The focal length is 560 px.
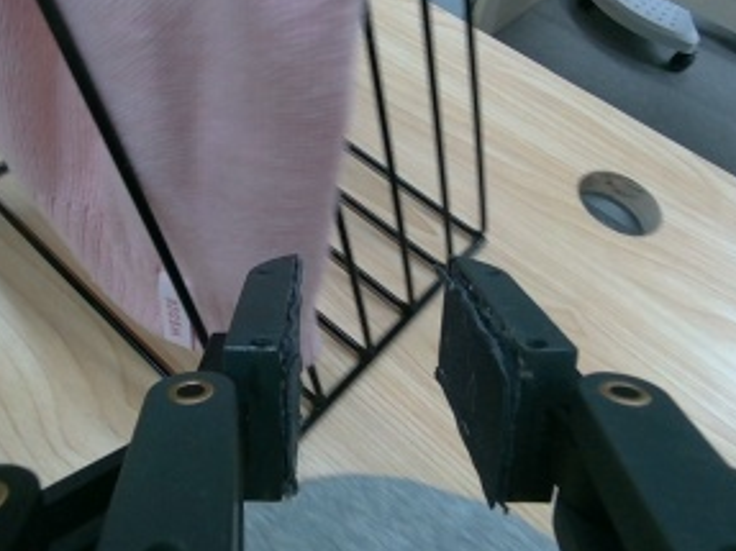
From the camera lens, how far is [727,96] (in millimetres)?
1581

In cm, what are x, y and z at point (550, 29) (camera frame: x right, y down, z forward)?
(51.8, -70.6, 162.1)

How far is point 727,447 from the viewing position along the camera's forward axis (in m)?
0.251

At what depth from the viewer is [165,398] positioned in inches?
2.56

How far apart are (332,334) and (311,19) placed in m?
0.148

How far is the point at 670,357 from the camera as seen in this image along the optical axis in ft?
0.892

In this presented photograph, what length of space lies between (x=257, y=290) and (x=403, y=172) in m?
0.228

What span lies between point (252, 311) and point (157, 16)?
79 millimetres

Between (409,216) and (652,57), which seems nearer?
(409,216)

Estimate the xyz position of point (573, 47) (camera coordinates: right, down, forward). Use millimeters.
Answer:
(567, -636, 1582)

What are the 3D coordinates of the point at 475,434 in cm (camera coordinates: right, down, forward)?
(1.7, 2.5, 8.9)

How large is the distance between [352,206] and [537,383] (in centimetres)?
21.8

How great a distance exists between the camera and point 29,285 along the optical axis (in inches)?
8.70

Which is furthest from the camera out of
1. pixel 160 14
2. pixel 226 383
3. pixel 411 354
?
pixel 411 354

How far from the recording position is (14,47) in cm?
14.8

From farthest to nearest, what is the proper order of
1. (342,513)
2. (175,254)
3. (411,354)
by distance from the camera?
(411,354)
(342,513)
(175,254)

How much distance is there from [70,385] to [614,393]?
7.71 inches

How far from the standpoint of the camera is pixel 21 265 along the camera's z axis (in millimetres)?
226

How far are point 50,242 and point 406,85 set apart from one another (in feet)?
0.746

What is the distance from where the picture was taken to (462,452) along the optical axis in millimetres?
223

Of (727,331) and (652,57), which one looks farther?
(652,57)

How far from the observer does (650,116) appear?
1.459 meters

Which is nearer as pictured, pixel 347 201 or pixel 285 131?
pixel 285 131
